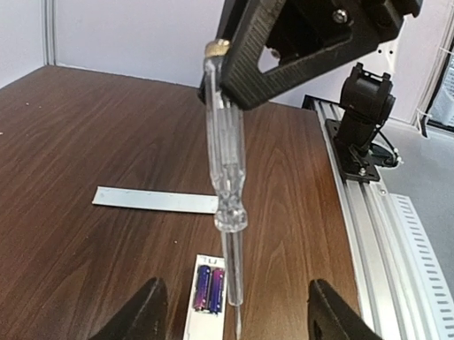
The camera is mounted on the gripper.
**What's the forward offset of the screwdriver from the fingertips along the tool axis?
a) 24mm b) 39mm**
b

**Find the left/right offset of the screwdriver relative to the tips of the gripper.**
5mm to the left

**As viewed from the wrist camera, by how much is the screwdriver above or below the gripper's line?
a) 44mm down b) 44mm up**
b

